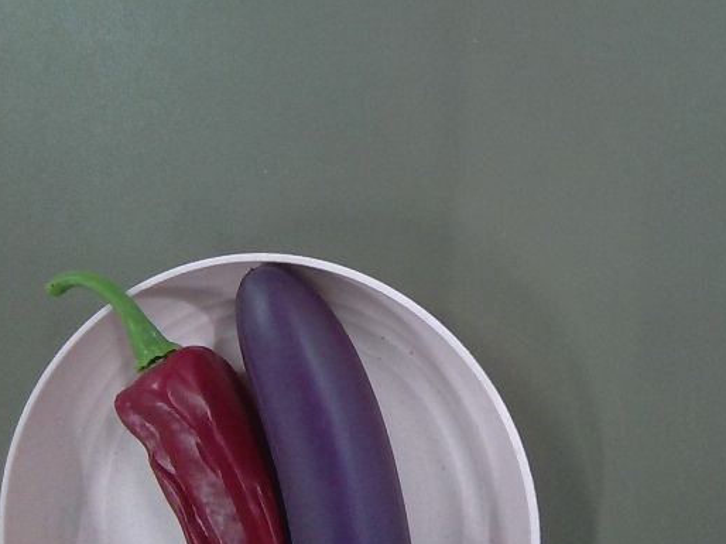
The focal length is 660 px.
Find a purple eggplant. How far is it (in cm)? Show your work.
Pixel: (322, 423)
Edge pixels: (274, 461), (387, 436)
Size in pixels = √((387 − 274)² + (461 − 436)²) = 116 px
Real size ≈ 3.8 cm
Distance = focal length × real size ÷ size in pixels = 660 × 3.8 ÷ 116 = 21.6 cm
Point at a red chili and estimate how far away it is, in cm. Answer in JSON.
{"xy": [185, 409], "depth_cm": 22.1}
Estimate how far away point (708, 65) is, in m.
0.247
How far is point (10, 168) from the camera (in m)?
0.282
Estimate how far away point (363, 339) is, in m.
0.251
